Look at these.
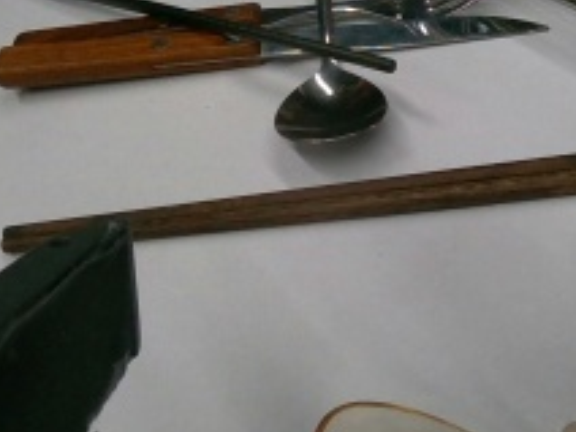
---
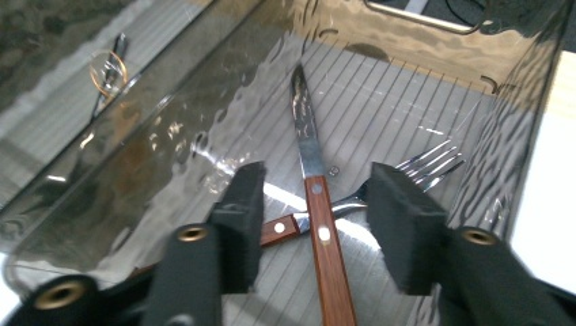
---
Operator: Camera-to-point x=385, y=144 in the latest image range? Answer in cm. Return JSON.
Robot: {"result_cm": 20.4}
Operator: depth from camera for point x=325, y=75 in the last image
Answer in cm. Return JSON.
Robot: {"result_cm": 23.8}
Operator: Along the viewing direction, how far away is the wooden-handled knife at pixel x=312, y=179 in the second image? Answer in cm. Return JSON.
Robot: {"result_cm": 18.0}
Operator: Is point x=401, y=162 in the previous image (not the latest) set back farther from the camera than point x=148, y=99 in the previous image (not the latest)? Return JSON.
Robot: {"result": false}
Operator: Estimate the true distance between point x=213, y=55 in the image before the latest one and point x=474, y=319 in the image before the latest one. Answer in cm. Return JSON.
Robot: {"result_cm": 13.5}
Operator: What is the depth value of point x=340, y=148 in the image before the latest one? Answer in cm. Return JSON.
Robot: {"result_cm": 18.8}
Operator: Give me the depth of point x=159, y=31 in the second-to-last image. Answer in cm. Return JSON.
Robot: {"result_cm": 22.9}
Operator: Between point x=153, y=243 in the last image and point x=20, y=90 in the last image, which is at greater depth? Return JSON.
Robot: {"result": "point x=20, y=90 in the last image"}
